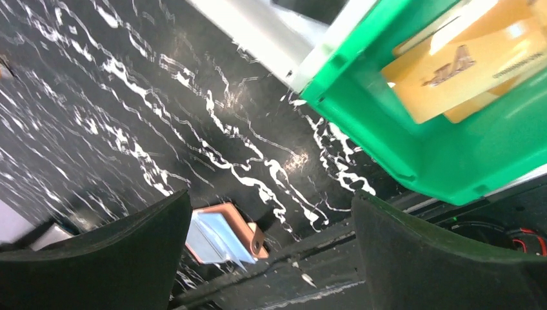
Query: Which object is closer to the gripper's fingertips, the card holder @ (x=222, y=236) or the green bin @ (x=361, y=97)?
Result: green bin
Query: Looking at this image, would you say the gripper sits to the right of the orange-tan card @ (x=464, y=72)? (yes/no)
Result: no
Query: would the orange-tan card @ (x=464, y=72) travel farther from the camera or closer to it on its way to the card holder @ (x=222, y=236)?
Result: farther
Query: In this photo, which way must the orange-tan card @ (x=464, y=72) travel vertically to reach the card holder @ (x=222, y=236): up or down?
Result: down
